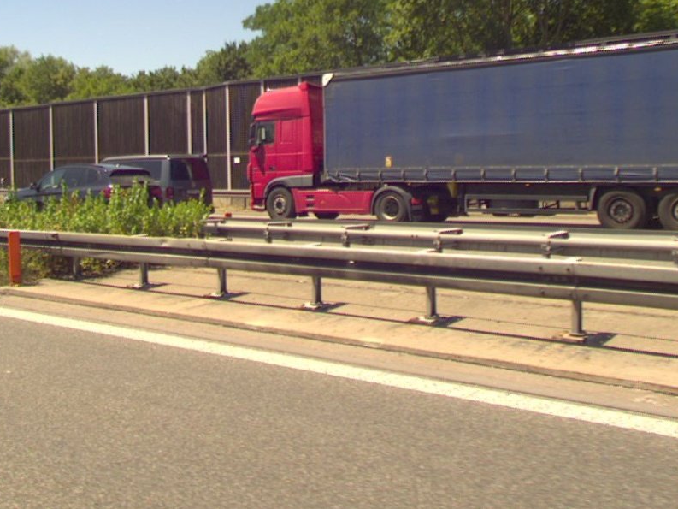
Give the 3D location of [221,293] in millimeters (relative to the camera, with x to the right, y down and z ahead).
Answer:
(-1321, 427, 9488)

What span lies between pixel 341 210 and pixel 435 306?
1487 cm

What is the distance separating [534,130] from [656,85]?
276cm

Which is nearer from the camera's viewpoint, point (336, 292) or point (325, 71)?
point (336, 292)

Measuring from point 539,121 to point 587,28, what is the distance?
40.1 ft

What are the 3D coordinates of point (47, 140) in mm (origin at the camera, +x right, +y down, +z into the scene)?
(-16142, -6059, 45518)

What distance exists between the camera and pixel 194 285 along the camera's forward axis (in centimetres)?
1095

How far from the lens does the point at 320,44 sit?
118 feet

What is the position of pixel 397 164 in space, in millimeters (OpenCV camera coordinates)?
(1492, -2269, 22349)

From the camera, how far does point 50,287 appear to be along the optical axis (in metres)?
11.4

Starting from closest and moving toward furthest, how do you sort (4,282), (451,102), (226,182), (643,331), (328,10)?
(643,331), (4,282), (226,182), (451,102), (328,10)

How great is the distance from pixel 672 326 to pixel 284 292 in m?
4.19

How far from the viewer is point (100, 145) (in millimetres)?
42953

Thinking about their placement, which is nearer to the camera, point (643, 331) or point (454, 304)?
point (643, 331)

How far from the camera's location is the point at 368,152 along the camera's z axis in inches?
900

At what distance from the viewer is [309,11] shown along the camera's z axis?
36454 mm

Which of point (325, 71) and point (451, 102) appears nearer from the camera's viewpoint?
point (451, 102)

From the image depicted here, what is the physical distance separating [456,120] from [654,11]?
46.3 feet

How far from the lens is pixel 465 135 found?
2116 cm

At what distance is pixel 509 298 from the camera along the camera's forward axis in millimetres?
7111

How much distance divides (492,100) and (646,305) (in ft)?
48.6

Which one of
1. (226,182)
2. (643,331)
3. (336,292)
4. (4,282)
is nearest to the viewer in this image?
(643,331)

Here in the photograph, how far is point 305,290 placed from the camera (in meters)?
10.1
